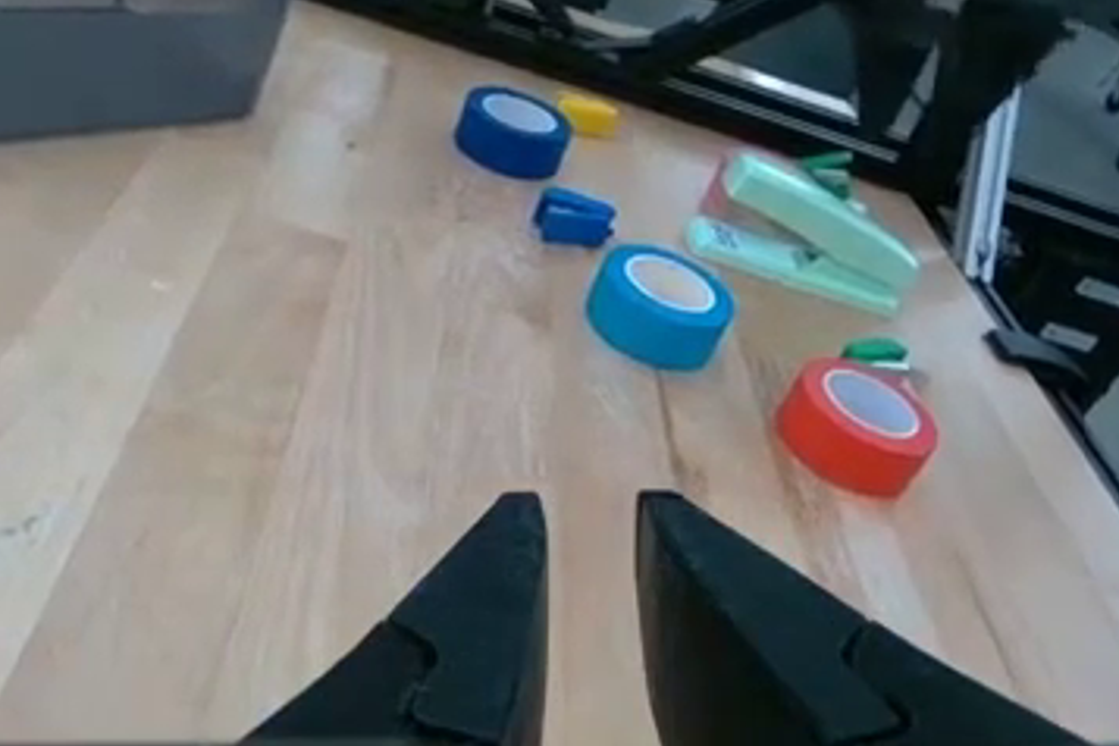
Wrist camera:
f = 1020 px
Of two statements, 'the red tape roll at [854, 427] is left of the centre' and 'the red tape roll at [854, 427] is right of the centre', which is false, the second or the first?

the first

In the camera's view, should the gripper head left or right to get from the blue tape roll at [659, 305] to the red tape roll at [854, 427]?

right

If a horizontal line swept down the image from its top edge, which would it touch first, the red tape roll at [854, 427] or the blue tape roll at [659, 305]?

the blue tape roll

